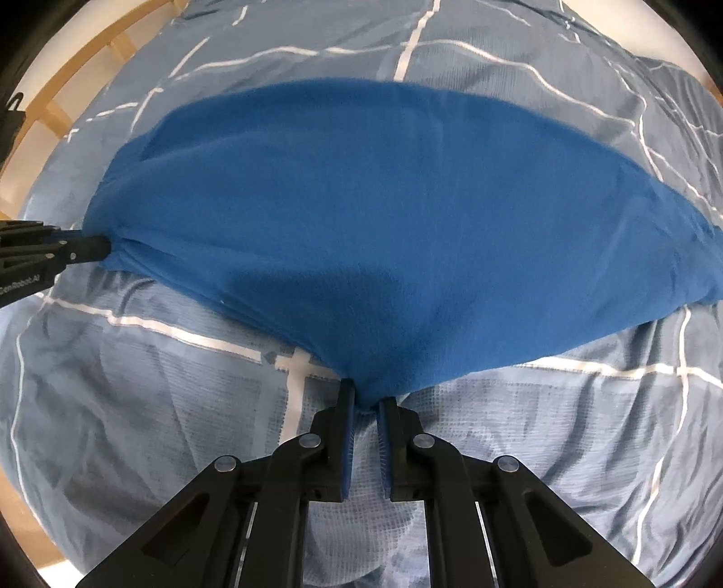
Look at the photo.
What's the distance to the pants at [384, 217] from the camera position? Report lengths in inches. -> Close to 5.0 in.
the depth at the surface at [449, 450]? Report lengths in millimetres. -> Roughly 71 mm.
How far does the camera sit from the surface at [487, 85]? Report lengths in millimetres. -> Around 159 mm.
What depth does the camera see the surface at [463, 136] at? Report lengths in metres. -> 0.137 m from the camera.
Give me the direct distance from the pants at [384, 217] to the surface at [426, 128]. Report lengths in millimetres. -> Approximately 70 mm.
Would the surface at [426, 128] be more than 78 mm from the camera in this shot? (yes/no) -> Yes.
